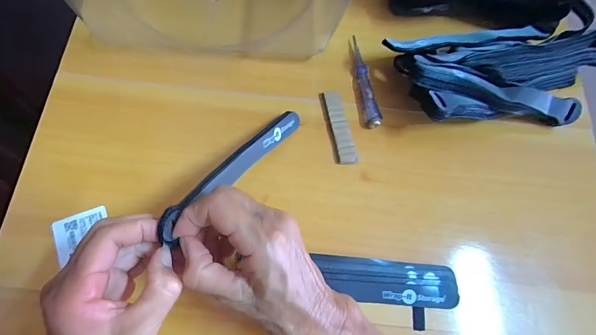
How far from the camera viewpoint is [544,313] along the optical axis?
361mm

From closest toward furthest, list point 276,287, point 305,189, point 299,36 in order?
point 276,287 → point 305,189 → point 299,36

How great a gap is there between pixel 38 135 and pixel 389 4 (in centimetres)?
43.6

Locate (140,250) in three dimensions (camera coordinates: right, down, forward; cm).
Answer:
(-11.1, 5.8, 22.0)

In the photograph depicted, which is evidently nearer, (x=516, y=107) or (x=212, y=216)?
(x=212, y=216)

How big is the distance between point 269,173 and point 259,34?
0.598 feet

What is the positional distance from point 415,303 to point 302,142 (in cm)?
18.9

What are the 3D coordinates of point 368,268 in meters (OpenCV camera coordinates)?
(0.064, 0.094, 0.311)

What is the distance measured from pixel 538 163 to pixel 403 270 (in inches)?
8.19

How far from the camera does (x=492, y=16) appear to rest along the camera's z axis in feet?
1.540

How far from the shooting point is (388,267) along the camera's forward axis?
31.5cm

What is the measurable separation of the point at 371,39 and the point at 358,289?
288 mm

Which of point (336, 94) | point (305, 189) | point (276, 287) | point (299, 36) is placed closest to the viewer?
point (276, 287)

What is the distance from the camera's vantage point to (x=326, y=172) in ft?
1.146

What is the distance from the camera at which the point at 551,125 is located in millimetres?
407

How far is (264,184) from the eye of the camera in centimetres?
33.5

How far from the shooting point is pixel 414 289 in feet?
1.024

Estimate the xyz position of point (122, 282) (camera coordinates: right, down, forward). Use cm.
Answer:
(-11.8, 7.7, 20.8)

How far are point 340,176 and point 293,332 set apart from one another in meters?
0.179

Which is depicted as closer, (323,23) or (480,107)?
(480,107)

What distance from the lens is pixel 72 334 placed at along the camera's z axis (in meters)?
0.164

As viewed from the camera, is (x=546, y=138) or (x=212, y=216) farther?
(x=546, y=138)

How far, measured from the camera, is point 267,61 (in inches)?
15.83
